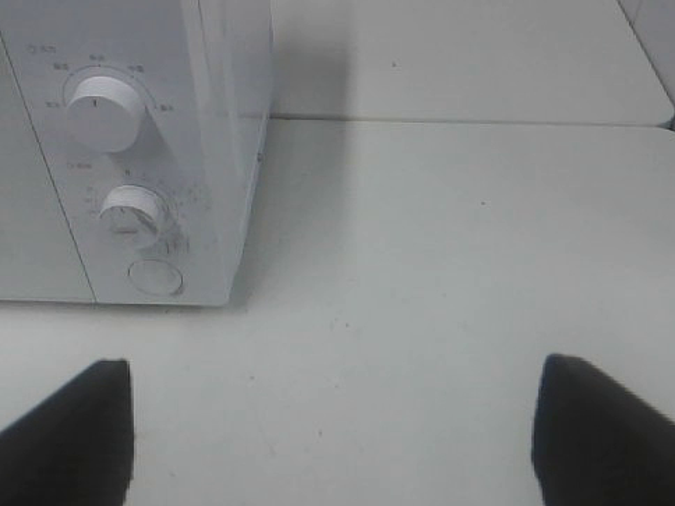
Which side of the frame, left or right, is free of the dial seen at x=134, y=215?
right
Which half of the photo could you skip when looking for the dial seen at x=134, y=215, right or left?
right
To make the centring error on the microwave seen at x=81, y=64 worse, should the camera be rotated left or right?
right
